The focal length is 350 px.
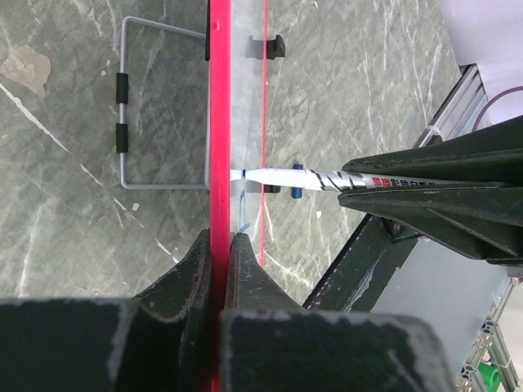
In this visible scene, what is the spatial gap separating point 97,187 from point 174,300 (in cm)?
26.1

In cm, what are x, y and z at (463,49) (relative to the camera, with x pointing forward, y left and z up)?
(68.7, -38.3, 27.7)

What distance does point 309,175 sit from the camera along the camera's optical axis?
0.17 m

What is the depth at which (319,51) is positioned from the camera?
45.0 centimetres

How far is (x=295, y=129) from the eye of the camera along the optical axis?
43.6 cm

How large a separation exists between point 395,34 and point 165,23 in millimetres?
371

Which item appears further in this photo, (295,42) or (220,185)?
(295,42)

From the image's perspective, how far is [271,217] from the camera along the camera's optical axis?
0.42m

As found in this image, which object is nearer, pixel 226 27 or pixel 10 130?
pixel 226 27

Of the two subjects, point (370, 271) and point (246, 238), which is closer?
point (246, 238)

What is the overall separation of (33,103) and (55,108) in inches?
0.61

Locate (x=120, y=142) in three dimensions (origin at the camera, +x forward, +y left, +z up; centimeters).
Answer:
(30.1, 12.4, 4.7)

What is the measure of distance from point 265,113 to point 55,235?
24.6 centimetres

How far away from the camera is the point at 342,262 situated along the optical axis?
1.671 ft

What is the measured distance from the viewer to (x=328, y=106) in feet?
1.53

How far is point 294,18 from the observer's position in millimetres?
421

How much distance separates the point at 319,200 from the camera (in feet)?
1.55

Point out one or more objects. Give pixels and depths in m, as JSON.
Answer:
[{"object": "marker", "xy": [288, 175], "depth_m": 0.170}]
